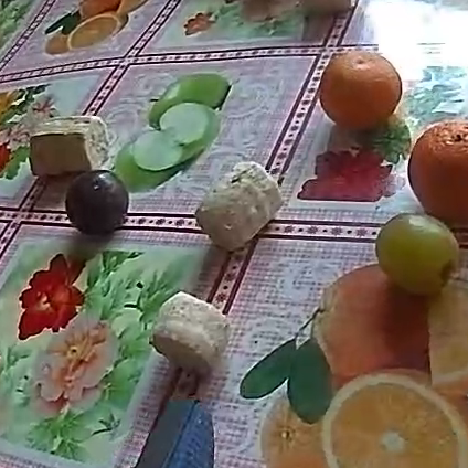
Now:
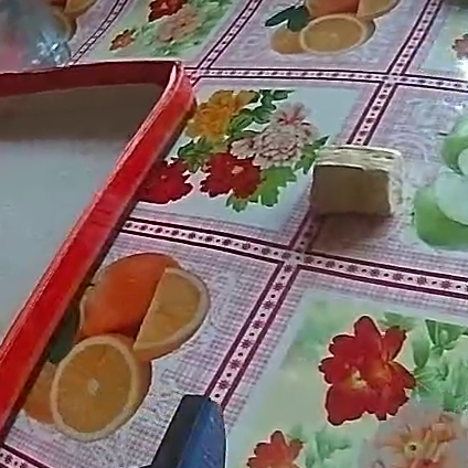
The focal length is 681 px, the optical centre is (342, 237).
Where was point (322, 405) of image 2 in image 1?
[17, 326]
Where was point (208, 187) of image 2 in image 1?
out of view
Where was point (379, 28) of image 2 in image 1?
[130, 20]
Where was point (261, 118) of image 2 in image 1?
[21, 110]
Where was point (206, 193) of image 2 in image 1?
out of view
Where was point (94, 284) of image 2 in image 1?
out of view
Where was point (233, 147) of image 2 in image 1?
out of view
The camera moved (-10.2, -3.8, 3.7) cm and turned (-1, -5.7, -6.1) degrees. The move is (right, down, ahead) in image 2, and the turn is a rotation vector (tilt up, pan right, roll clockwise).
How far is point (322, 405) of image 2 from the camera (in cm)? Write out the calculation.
Same point in image 1: (17, 326)
Lens distortion: too large to triangulate
Estimated depth ≈ 22.6 cm
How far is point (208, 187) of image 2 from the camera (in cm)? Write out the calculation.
Same point in image 1: out of view, so can't triangulate
Estimated depth ≈ 31.7 cm
